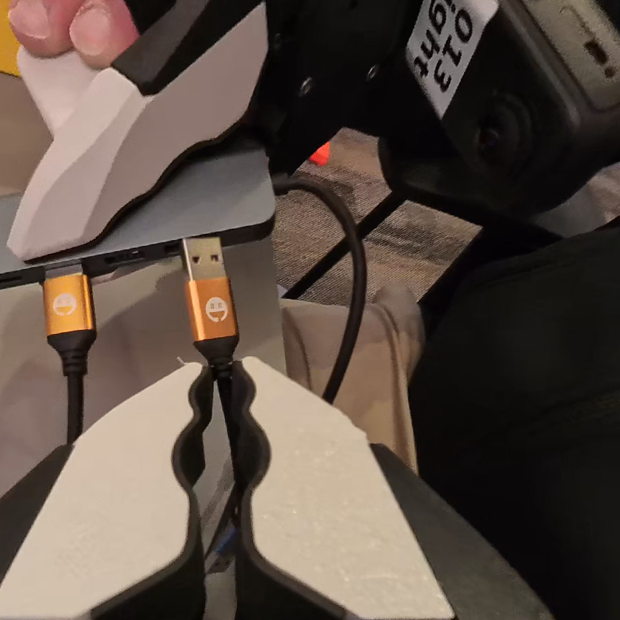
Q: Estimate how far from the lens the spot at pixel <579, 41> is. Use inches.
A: 6.0
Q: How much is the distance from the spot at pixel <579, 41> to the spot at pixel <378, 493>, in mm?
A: 133
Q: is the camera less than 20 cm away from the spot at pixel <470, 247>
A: nope
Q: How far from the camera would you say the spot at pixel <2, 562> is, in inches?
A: 2.2
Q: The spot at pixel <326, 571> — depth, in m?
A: 0.064
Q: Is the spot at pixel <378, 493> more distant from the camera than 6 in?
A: nope
